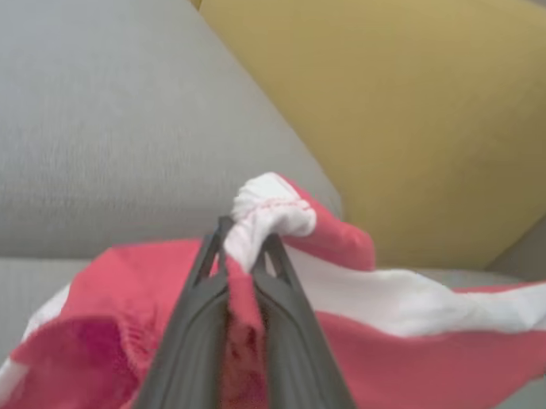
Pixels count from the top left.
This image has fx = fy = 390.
distance from camera to the point at (x=386, y=188) (m)?

0.595 metres.

What's the distance from my viewpoint to the point at (x=541, y=62) (m)?

0.475 metres.

Distance of the point at (x=245, y=104) from the lens (m)?

0.654 metres.

Which is further off, the point at (x=1, y=173) or the point at (x=336, y=30)?

The point at (x=336, y=30).

Is it the point at (x=142, y=204) or the point at (x=247, y=68) that's closer to the camera?

The point at (x=142, y=204).

Let me check the distance from the point at (x=247, y=68) to the point at (x=142, y=204). Answer in m.

0.663 metres.

